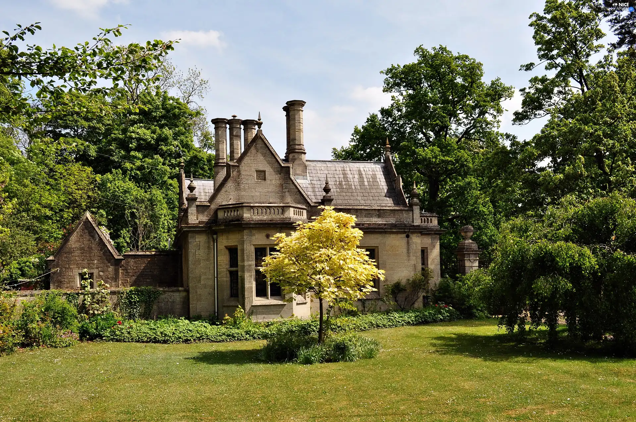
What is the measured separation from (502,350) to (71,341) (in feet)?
44.7

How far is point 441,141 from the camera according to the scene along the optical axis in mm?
33844

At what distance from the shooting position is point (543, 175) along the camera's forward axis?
22875 mm

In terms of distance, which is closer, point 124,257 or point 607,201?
point 607,201

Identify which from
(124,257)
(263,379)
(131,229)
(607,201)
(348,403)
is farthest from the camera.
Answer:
(131,229)

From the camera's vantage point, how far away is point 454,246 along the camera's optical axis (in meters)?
32.8

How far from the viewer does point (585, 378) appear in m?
12.5

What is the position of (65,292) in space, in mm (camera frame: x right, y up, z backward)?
(-9219, -2982, -20125)

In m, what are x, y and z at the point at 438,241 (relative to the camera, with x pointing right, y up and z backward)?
(5.99, -1.52, -27.53)

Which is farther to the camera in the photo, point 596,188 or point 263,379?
point 596,188

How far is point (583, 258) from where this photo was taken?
14.8m

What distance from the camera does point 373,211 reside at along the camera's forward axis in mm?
24688

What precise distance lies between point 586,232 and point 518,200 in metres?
9.84

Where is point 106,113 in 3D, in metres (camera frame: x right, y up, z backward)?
(-3.40, 1.58, -8.89)

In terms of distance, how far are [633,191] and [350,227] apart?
9.88 metres

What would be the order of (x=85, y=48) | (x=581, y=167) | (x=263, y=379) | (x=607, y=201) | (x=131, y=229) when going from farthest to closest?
(x=131, y=229) → (x=581, y=167) → (x=607, y=201) → (x=263, y=379) → (x=85, y=48)

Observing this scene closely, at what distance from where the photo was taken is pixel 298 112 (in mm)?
26156

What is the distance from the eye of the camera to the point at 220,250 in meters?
22.1

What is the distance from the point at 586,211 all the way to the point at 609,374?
5.02 metres

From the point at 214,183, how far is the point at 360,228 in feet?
23.7

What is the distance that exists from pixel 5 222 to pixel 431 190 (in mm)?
25131

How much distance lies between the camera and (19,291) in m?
15.8

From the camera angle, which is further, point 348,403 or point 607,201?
point 607,201
